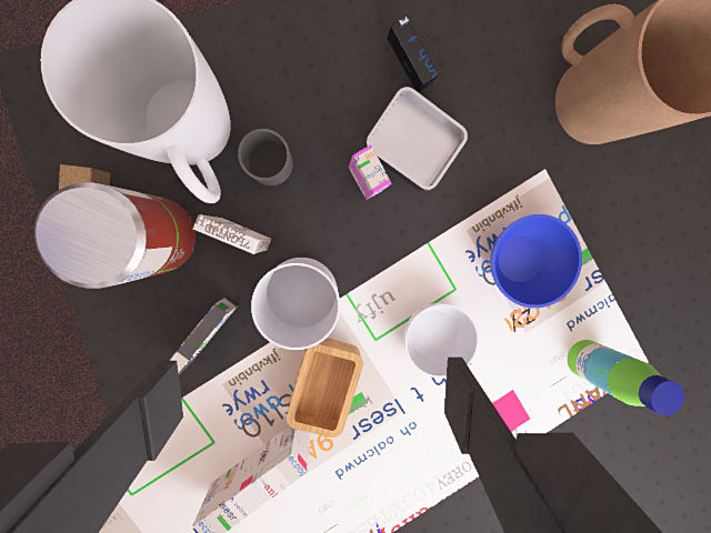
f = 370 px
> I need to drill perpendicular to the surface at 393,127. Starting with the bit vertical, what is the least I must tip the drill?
around 0°
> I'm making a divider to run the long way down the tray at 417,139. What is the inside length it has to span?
around 3 in
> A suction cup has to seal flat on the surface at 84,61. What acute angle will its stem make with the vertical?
around 88°
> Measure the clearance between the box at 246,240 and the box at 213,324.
around 2 in
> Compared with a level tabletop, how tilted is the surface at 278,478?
around 0°
